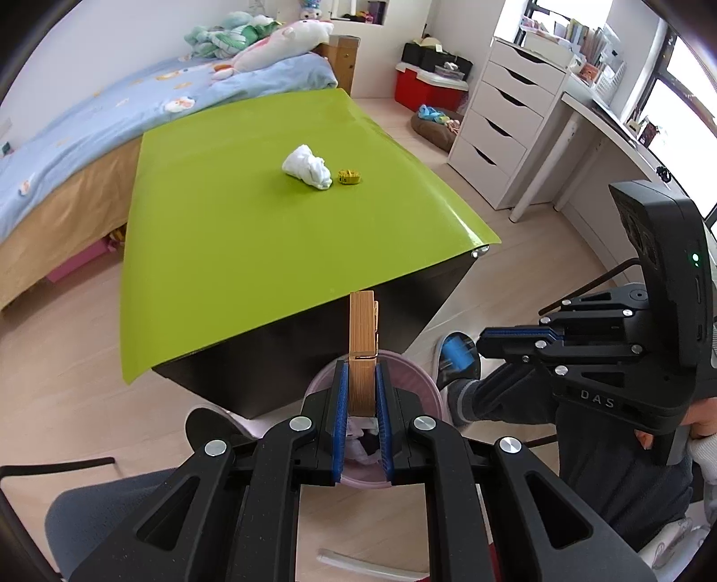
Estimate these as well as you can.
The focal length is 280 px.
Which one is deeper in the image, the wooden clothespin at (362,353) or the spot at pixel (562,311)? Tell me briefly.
The spot at pixel (562,311), I'd say.
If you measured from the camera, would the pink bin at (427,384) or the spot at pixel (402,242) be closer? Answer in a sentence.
The closer one is the spot at pixel (402,242).
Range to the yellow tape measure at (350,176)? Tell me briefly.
32.7 cm from the camera.
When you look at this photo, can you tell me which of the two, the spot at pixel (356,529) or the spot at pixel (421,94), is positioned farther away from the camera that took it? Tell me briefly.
Probably the spot at pixel (421,94).
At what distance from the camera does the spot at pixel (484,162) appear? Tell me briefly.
Depth: 95.7 cm.
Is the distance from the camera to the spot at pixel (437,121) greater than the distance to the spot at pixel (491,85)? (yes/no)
yes
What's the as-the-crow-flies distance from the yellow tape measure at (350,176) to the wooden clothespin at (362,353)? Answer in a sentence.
My estimate is 27.4 cm.
